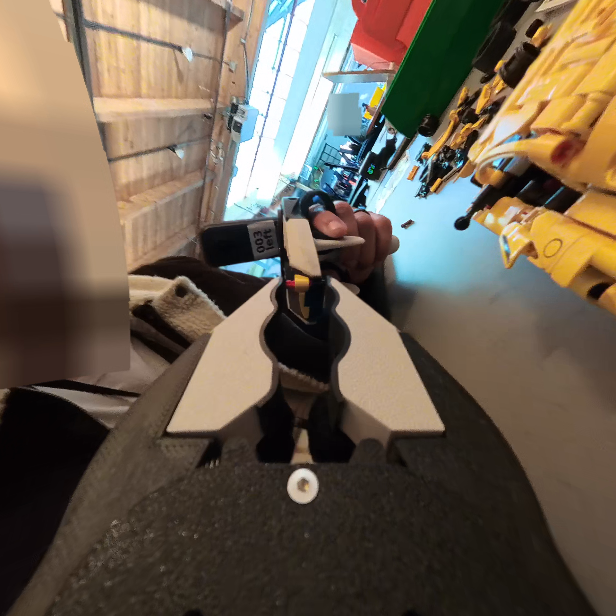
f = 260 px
- the point at (224, 29) z distance from camera: 148 inches
- distance from camera to the point at (468, 187): 10 inches
- range to the point at (447, 150): 13 inches
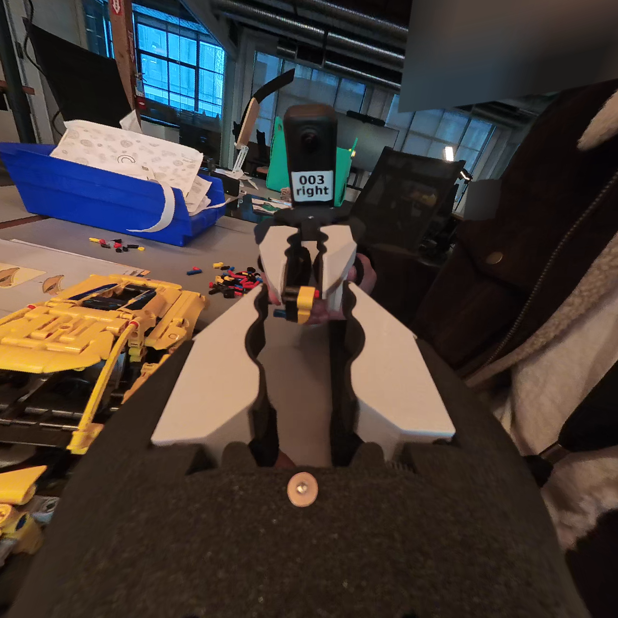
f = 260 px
- the point at (227, 414) z distance from camera: 3 inches
- distance from camera to the point at (235, 338): 4 inches
- range to the point at (135, 74): 131 inches
